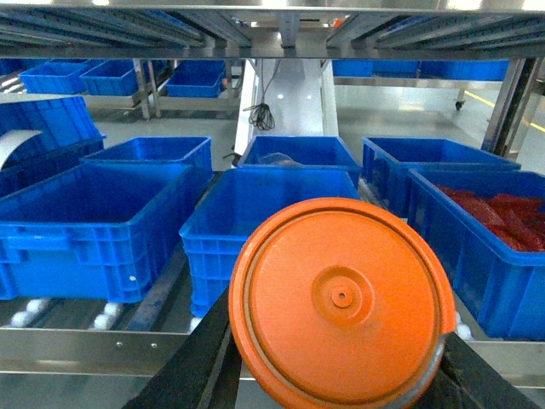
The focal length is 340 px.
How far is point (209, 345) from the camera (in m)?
0.066
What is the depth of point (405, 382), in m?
0.064
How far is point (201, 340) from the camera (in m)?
0.067
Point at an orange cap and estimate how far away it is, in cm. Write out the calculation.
Pixel: (341, 302)
Edges: (229, 302), (453, 302)
Size in pixels = 453 - 229 = 224 px
Real size ≈ 4.5 cm
Depth = focal length * real size / size in pixels = 340 * 4.5 / 224 = 6.8 cm
